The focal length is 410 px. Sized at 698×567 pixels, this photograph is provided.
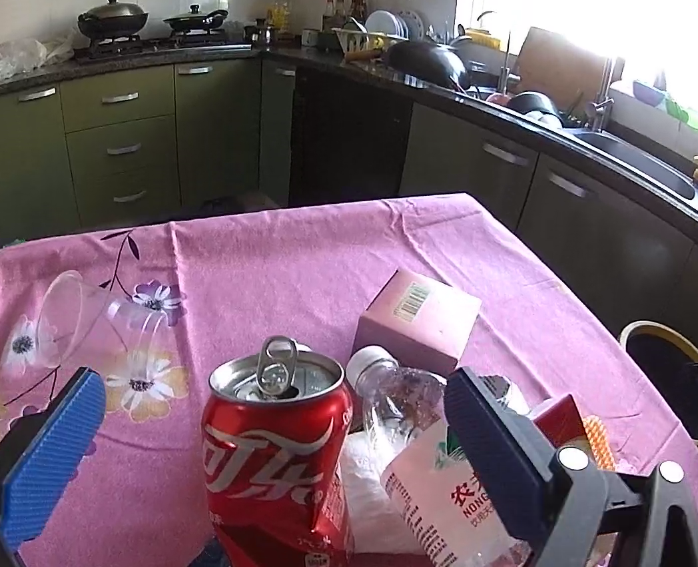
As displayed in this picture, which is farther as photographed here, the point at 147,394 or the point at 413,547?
the point at 147,394

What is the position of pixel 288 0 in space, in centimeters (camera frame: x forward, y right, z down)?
(192.5, -27.9, -160.4)

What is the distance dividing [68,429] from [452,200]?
0.54 meters

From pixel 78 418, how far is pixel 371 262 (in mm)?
375

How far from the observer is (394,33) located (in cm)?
143.3

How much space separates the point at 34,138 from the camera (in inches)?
44.65

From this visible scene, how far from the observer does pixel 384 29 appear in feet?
4.79

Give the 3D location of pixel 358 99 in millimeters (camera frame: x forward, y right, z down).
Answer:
(1199, 46, -570)

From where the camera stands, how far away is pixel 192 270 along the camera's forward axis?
38.2cm

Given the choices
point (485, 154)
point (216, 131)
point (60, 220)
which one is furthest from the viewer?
point (216, 131)

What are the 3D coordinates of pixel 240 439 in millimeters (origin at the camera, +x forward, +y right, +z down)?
(126, -34, 52)

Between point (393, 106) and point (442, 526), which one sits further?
point (393, 106)

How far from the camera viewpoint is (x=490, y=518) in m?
0.14

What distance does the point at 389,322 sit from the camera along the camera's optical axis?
284 millimetres

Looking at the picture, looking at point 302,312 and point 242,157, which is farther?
point 242,157

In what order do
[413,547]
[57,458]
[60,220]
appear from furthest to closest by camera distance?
[60,220] > [413,547] > [57,458]

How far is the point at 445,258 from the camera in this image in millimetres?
470

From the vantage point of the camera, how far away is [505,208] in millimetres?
930

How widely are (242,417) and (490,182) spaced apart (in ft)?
3.09

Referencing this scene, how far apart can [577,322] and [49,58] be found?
1986 mm

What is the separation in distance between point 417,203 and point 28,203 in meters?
1.54

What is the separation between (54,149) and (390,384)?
160.2 centimetres

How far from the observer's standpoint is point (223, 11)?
1393 mm
